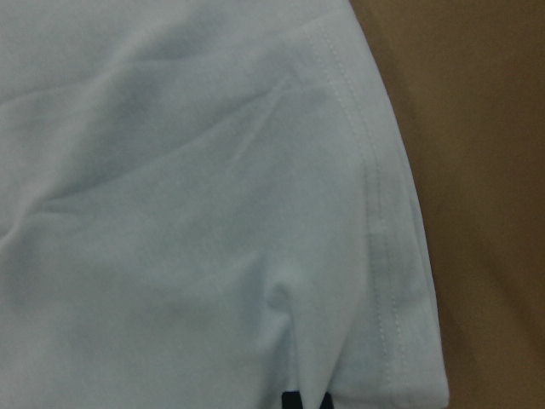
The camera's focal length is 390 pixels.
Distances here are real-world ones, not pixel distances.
Any idea how far point <99, 232> is from point <103, 372>?
Answer: 6.0 centimeters
What's the distance between point <155, 354> and point <146, 17>?
Answer: 14.8 centimeters
What is the distance between the camera and point <155, 354>?
Answer: 16.5 centimeters
